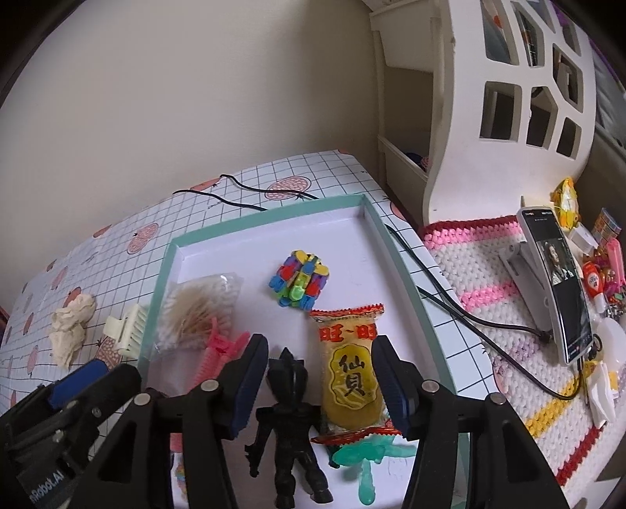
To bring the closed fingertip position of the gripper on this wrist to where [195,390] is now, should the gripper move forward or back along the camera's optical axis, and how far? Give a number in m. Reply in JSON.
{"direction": "back", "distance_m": 0.059}

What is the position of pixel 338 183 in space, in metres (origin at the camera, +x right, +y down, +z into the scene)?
(0.030, -0.134, 0.332)

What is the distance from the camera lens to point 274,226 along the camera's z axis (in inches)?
10.23

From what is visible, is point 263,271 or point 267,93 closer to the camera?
point 263,271

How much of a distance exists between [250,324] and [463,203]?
0.260 meters

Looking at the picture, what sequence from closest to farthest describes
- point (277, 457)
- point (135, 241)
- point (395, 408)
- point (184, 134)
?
point (395, 408)
point (277, 457)
point (135, 241)
point (184, 134)

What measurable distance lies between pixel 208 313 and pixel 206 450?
5.78 inches

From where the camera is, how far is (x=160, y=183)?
407 millimetres

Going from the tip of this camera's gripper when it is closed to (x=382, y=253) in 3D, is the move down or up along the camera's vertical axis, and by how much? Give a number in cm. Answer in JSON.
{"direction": "up", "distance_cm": 5.8}

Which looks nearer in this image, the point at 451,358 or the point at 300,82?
the point at 451,358

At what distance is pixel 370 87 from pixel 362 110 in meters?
0.055

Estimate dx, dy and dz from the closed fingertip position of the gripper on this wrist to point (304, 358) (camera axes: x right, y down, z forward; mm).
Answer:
(-11, 26, 45)

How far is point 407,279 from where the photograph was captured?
0.178 metres

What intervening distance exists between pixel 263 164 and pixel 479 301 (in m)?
0.403

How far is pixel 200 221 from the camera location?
31.9cm

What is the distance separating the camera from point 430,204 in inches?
9.18

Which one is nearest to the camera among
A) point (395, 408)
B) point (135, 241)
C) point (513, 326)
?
point (395, 408)

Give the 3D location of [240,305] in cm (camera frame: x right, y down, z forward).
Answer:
(-7.0, 2.7, 21.0)

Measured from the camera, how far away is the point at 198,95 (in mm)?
305

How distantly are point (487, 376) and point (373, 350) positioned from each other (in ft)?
0.403

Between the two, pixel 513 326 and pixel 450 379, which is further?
pixel 513 326

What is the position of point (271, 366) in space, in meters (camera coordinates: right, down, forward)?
(-0.030, 0.058, 0.147)

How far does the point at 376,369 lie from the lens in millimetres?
103

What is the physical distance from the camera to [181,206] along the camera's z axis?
0.362 metres

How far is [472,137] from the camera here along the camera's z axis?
16.8 cm

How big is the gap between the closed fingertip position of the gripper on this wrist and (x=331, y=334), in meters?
0.026

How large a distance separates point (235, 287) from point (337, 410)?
137 mm
